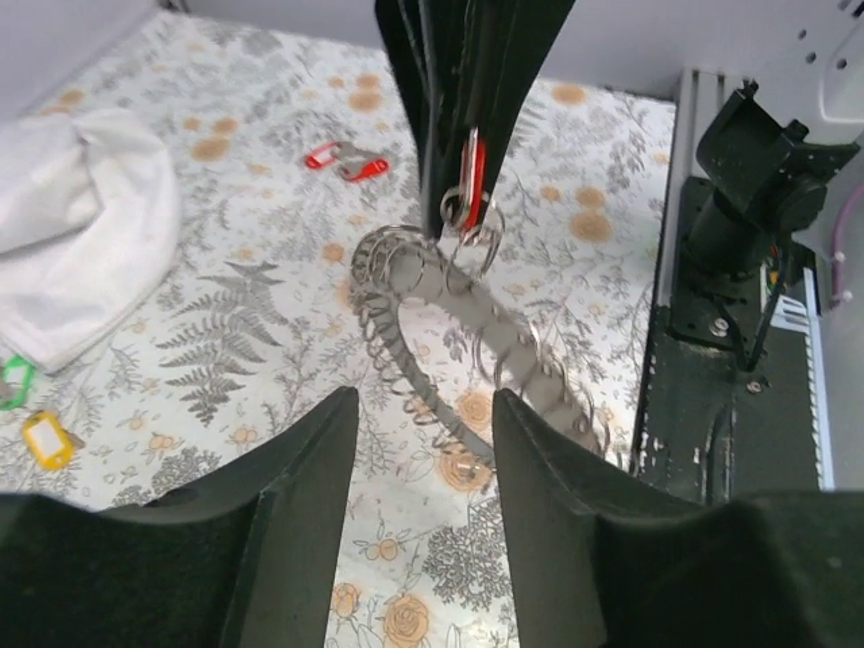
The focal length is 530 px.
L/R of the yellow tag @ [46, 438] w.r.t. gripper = left
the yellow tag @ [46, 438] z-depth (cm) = 37.3
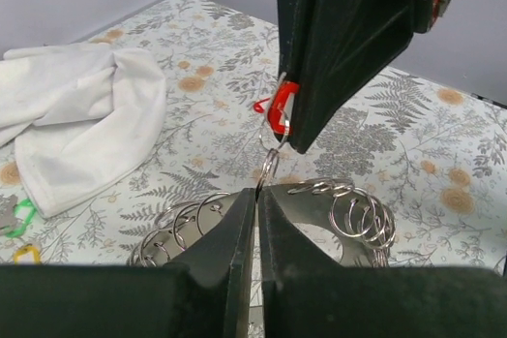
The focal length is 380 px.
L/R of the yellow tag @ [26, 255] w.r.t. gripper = left
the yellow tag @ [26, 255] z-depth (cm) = 37.0
